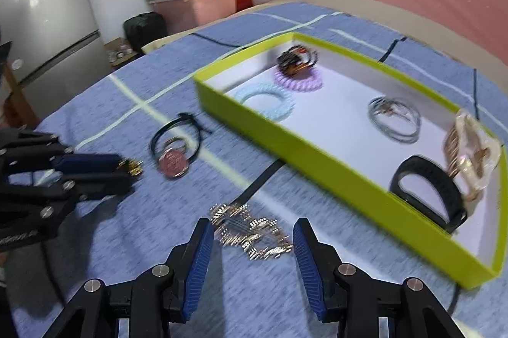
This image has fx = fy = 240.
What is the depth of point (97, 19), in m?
1.101
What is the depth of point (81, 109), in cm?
23.6
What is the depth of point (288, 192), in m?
0.151
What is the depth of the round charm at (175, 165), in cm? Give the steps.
True size ~ 2.2 cm
Opposite edges: (162, 152), (184, 174)
Size in the image = sqrt((184 - 162)**2 + (174 - 152)**2) = 31 px
Distance = focal length * true size / size in the image = 240 * 2.2 / 31 = 17.0 cm
